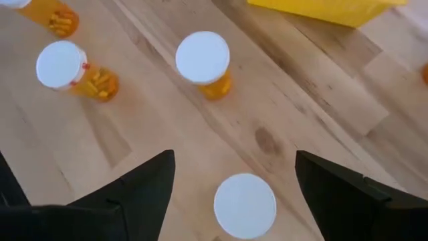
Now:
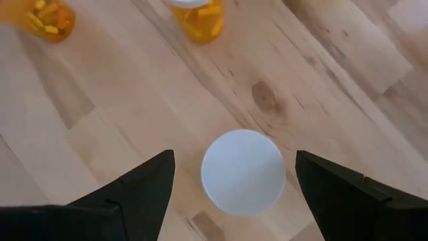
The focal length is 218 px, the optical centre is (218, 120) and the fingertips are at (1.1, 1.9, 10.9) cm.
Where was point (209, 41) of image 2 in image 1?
[220, 97]
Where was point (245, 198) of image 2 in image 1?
[246, 225]
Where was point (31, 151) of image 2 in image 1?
[83, 186]
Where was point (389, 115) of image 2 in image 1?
[372, 153]
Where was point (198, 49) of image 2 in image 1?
[212, 104]
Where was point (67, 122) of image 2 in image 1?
[111, 162]
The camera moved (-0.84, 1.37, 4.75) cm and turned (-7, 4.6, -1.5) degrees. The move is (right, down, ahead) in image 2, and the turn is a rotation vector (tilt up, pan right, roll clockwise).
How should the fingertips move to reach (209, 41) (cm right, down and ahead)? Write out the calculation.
Same point in image 1: (220, 97)
Lens distortion: small
Corrected for the turn = (220, 97) rotated by (7, -4.6, 1.5) degrees = (203, 69)
Shift in y = 69 - 41 = 28 px
Pixels from centre = 69 - 120 = -51 px
Depth = (focal length * move down - pixels from centre * move ahead) / shift = (218 * 1.37 - (-51) * 4.75) / 28 = (298.66 - (-242.25)) / 28 = 540.91 / 28 = 19.3 cm
Right of the camera = (x - centre x) * depth / focal length = (209 - 218) * 19.3 / 218 = -0.8 cm
Down from the camera = (y - centre y) * depth / focal length = (41 - 120) * 19.3 / 218 = -7.0 cm
From the fingertips = (right, down, depth) - fingertips = (-0.8, -7.0, 19.3) - (1.1, 1.9, 10.9) = (-1.9, -8.9, 8.4) cm
Would closing now pinch that exact spot? no
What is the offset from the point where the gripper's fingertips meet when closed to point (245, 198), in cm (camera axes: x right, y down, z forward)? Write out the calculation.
Same point in image 1: (246, 225)
Lens distortion: small
Corrected for the turn = (246, 225) rotated by (7, -4.6, 1.5) degrees = (225, 194)
Shift in x = 225 - 245 = -20 px
Pixels from centre = 225 - 218 = 7 px
Depth = (focal length * move right - pixels from centre * move ahead) / shift = (218 * (-0.84) - 7 * 4.75) / (-20) = (-183.12 - 33.25) / (-20) = -216.37 / (-20) = 10.8 cm
Right of the camera = (x - centre x) * depth / focal length = (245 - 218) * 10.8 / 218 = 1.3 cm
Down from the camera = (y - centre y) * depth / focal length = (198 - 120) * 10.8 / 218 = 3.9 cm
From the fingertips = (right, down, depth) - fingertips = (1.3, 3.9, 10.8) - (1.1, 1.9, 10.9) = (0.2, 2.0, -0.1) cm
Would closing now pinch that exact spot? no
